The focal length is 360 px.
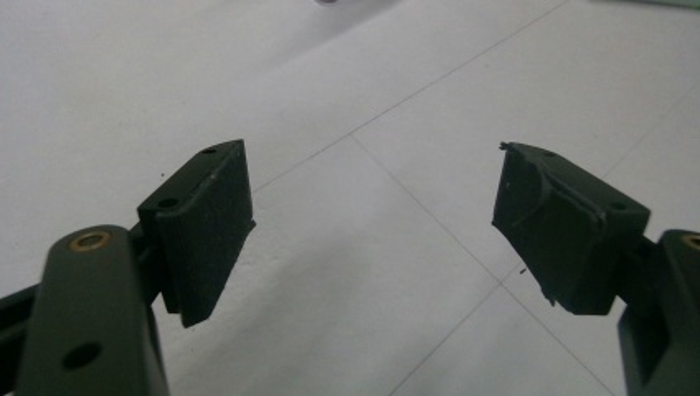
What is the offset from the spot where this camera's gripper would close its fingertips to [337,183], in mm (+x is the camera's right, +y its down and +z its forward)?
(-10, -2, 50)

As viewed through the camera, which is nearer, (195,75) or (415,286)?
(415,286)

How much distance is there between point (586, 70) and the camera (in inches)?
8.10

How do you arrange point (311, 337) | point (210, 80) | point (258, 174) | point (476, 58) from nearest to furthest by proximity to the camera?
point (311, 337), point (258, 174), point (210, 80), point (476, 58)

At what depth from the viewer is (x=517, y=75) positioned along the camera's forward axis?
0.661ft

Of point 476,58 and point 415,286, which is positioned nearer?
point 415,286

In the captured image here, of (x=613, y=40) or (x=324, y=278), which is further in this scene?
(x=613, y=40)

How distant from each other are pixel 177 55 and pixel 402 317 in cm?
17.5

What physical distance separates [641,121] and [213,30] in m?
0.239

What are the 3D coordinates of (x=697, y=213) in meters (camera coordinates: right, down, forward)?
(0.159, 0.007, 0.163)

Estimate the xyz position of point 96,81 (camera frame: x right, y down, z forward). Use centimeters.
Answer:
(-12.7, -5.8, 17.7)

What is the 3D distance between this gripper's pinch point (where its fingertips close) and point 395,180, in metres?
0.056

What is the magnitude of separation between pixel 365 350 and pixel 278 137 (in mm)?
100

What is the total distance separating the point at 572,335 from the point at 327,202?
10.6 cm

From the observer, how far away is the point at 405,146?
0.171 metres

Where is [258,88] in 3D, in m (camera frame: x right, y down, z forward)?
(-0.047, -0.056, 0.183)

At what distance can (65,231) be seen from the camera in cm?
13.7

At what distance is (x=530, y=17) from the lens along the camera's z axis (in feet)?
0.745

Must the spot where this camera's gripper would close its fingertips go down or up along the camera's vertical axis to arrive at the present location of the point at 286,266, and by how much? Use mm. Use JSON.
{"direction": "down", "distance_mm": 31}

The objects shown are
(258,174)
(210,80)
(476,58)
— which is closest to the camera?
(258,174)

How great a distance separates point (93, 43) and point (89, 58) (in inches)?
0.47

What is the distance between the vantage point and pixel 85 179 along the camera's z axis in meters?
0.150

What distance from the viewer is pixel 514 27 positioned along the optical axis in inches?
8.73

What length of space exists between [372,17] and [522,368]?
0.200 m

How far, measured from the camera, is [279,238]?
0.469 ft

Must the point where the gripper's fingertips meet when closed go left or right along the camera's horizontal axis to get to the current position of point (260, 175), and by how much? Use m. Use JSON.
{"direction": "left", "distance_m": 0.044}

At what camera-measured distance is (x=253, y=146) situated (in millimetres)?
165
